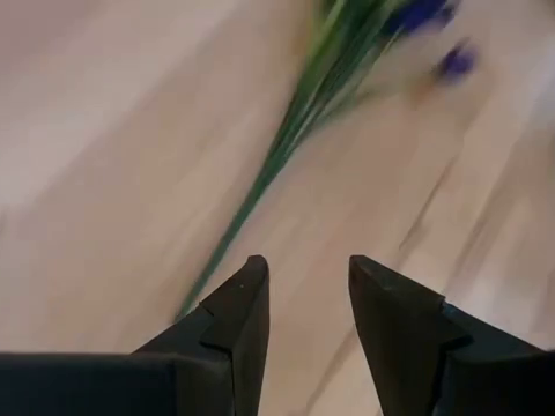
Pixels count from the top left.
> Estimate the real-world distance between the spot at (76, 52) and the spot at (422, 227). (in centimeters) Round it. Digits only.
24
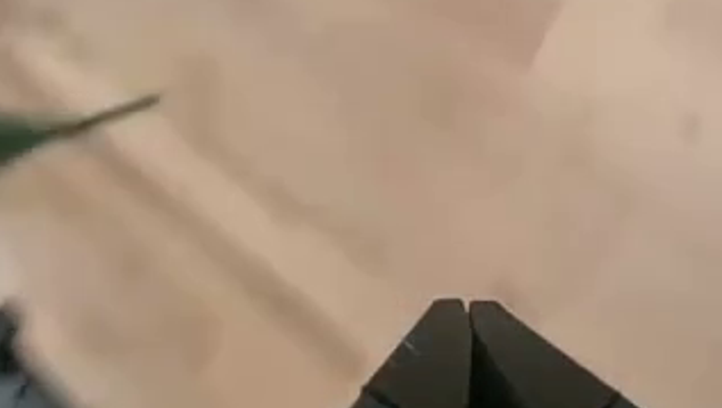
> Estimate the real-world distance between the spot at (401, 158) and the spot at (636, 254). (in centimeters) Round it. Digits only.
15
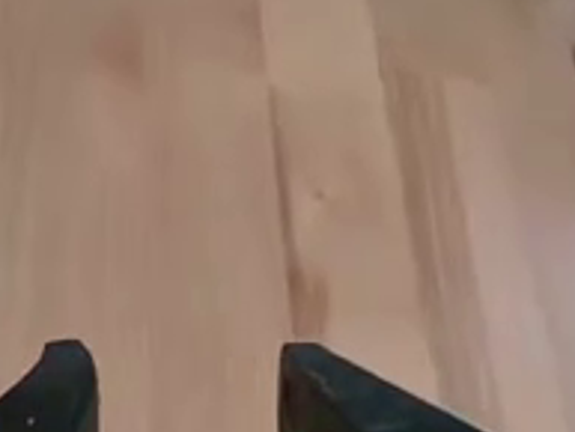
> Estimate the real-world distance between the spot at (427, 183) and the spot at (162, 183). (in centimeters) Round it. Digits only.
10
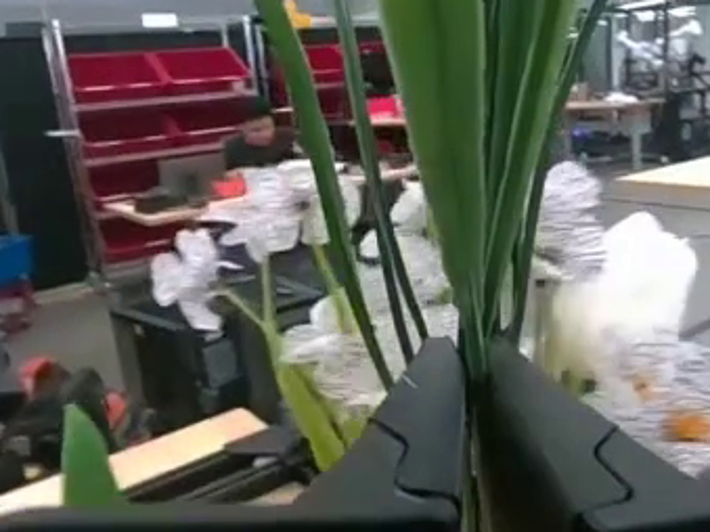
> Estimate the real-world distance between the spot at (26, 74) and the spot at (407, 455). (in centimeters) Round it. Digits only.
487
